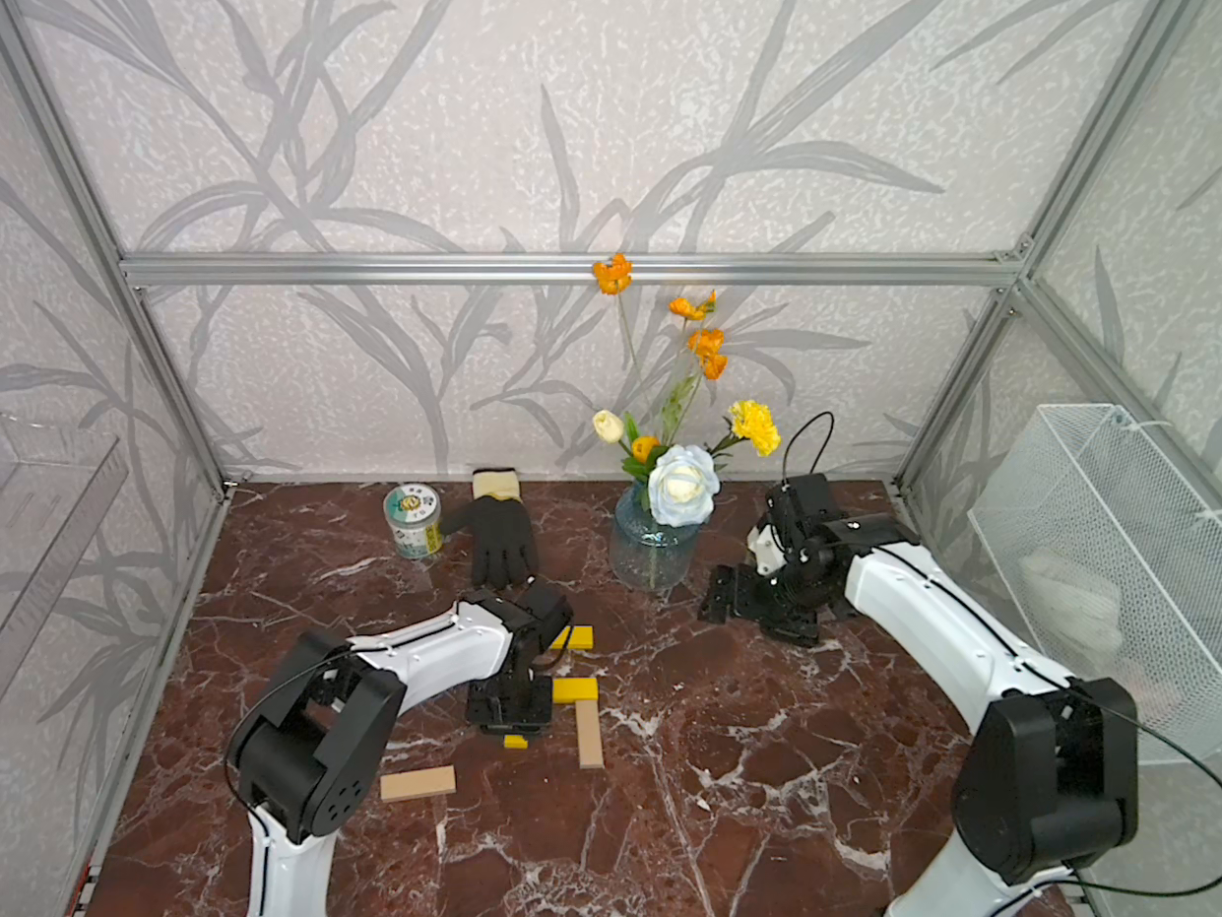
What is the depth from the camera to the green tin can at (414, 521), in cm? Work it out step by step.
Actual span ≈ 12.1 cm
Edge pixels: (407, 482), (420, 560)
Apparent span = √((420 - 407)² + (560 - 482)²) = 79 px
Focal length ≈ 720 px
Distance = focal length · actual span / apparent span = 720 · 12.1 / 79 = 110.3 cm
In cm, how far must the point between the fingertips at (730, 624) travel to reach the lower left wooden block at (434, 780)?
41.3
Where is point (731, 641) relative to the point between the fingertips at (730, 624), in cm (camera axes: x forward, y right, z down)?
13.8, 3.9, 4.0
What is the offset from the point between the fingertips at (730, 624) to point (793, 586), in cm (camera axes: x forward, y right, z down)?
-15.6, 2.2, -5.7
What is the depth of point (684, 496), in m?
0.767
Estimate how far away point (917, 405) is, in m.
1.169
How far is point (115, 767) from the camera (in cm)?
96.8
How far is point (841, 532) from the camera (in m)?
0.646
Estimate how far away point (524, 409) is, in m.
1.169
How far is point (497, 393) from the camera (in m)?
1.148
